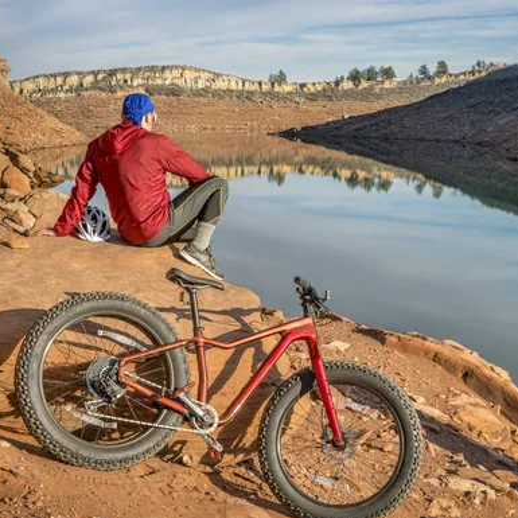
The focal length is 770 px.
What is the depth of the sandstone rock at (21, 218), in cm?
796.5
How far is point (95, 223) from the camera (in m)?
6.33
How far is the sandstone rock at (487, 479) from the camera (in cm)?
581.2
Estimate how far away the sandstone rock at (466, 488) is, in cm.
557.0
